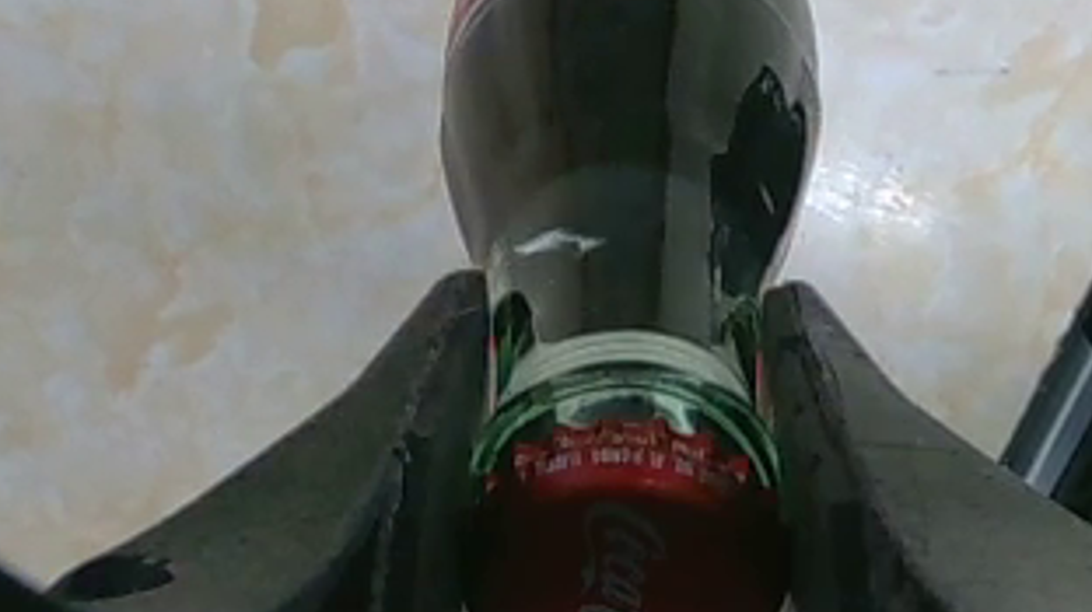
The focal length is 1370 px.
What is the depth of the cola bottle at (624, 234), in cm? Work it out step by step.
Physical size ≈ 4.0 cm
Endpoints: (463, 234), (789, 234)
Size in the image = 789 - 463 = 326 px
Distance from the camera = focal length * physical size / size in the image = 1370 * 4.0 / 326 = 16.8 cm
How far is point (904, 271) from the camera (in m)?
0.401
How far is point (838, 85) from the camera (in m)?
0.379
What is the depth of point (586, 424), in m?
0.103
